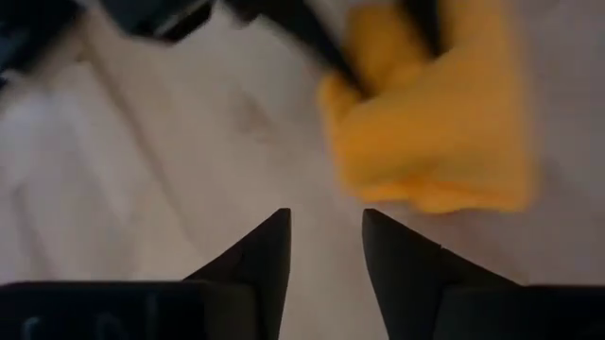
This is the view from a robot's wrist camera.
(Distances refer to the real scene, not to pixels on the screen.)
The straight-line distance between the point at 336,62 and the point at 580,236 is 5 in.
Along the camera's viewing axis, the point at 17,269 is 10 in out.
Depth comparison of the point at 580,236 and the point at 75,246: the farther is the point at 75,246.
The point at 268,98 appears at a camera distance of 8 in.
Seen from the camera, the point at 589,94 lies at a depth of 6 in.
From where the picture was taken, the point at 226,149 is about 8 in away.
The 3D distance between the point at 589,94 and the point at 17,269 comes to 16 in.
